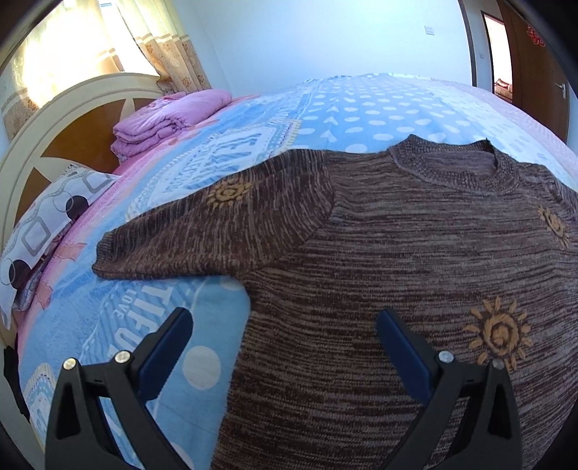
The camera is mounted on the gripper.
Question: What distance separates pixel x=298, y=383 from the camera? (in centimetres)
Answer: Roughly 9.6 centimetres from the viewpoint.

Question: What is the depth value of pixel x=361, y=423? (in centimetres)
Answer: 7.4 centimetres.

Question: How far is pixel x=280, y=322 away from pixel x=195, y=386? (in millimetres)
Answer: I get 67 millimetres.

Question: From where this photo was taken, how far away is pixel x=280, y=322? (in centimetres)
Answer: Around 12.2 centimetres.

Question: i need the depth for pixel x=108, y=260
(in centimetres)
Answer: Approximately 21.1 centimetres.

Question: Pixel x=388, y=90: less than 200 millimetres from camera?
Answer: nope

